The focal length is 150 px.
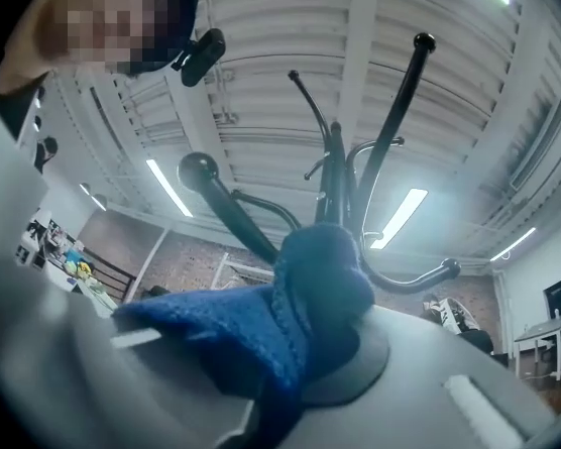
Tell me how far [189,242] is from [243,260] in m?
1.447

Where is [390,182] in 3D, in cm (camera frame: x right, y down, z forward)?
(145.5, -55.2, 165.6)

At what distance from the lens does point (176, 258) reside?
3.107 meters

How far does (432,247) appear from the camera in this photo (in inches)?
95.98

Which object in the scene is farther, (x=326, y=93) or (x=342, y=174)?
(x=326, y=93)

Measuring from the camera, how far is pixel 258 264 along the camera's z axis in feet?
9.692

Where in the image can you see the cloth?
[296, 314]

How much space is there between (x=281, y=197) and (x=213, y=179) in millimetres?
2473

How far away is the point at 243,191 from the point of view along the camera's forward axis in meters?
2.638

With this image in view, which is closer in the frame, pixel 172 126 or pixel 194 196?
pixel 172 126

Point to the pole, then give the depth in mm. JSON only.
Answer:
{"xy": [336, 177], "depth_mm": 189}

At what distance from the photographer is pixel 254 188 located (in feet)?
8.217

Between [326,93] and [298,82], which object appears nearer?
[298,82]

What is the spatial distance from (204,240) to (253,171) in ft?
6.951

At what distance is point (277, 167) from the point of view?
2.034 m

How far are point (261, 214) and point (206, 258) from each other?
151.8 centimetres

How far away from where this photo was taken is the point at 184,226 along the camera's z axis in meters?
3.588

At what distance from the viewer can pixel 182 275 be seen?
2883mm

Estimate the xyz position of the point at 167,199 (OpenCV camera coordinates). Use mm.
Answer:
(-2623, -543, 3147)
